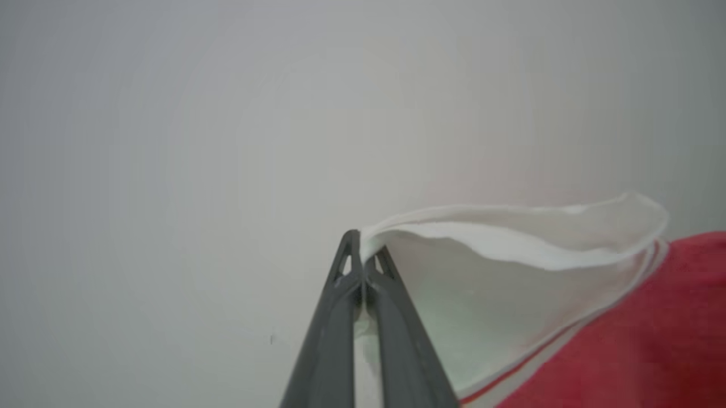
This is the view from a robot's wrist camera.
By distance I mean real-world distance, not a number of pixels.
- Please determine how far apart the spot at pixel (172, 158) and the spot at pixel (83, 237) are. Reply in plain English.
- approx 0.123 meters
- What's the distance to the spot at pixel (212, 245) from the camera position? Reply in plain English.
- The camera is 0.296 meters from the spot at pixel (212, 245).
- What is the depth value of the spot at pixel (186, 217)? Reply in plain English.
- Depth: 0.290 meters.
- the spot at pixel (172, 158) further than 0.61 meters from cam
Answer yes or no.
- No
- camera to the spot at pixel (140, 263) distance pls
Reply in plain English.
- The camera is 0.286 meters from the spot at pixel (140, 263).
